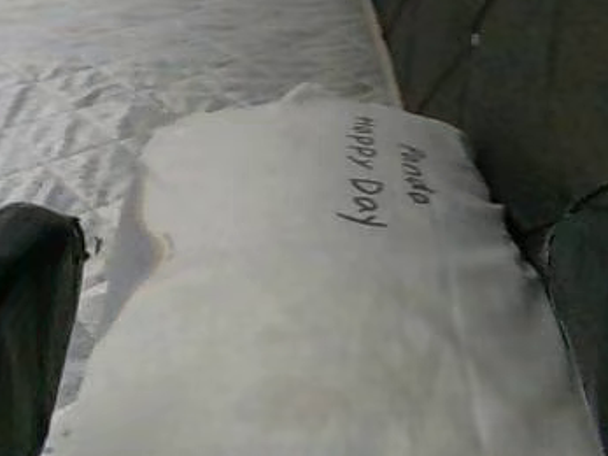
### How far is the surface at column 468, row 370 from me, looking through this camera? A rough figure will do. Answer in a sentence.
It's about 38 centimeters away.

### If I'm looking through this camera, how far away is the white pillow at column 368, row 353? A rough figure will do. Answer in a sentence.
The camera is 38 centimeters from the white pillow at column 368, row 353.

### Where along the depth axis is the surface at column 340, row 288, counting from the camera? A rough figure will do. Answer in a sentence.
The depth is 41 centimeters.

